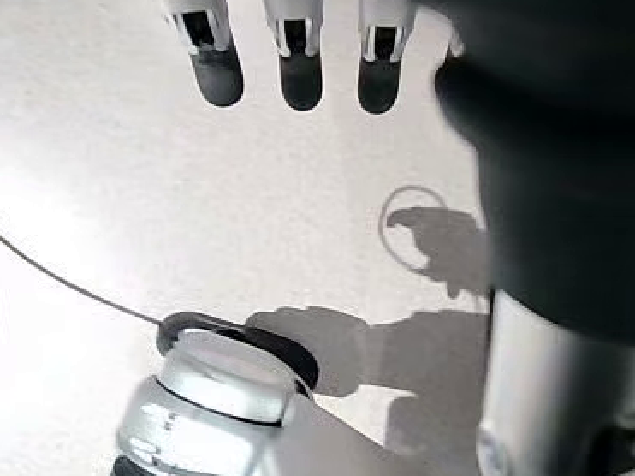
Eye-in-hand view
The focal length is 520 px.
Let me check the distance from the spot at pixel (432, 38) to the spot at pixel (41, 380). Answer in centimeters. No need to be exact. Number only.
68
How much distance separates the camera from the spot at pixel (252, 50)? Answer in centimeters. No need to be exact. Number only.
72
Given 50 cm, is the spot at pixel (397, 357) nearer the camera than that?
No
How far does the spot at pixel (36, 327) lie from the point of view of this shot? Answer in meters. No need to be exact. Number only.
0.59
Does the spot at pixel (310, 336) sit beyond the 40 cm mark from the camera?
Yes
